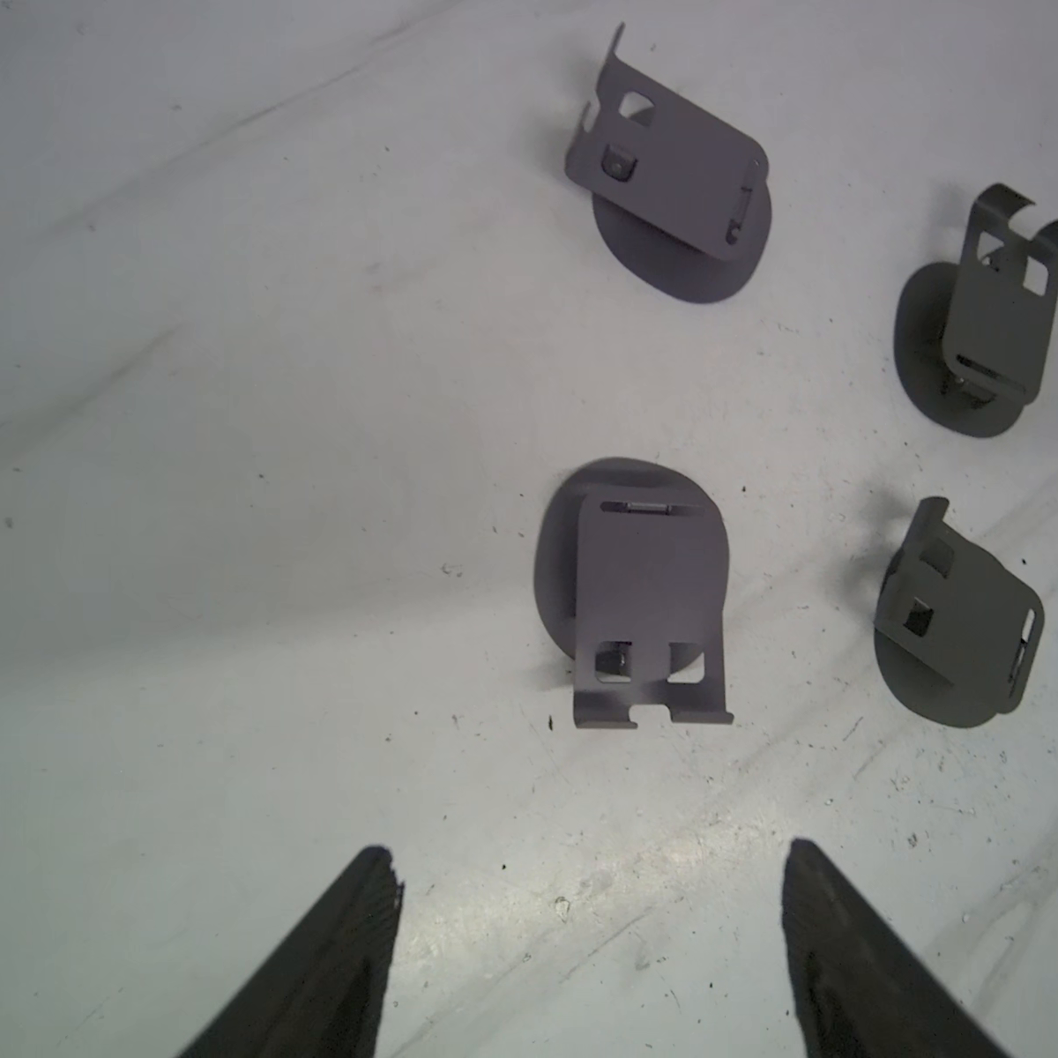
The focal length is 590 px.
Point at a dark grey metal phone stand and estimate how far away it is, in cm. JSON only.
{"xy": [672, 170], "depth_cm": 24.4}
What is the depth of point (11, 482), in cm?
19.2
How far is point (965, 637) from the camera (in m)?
0.258
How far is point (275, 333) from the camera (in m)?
0.217
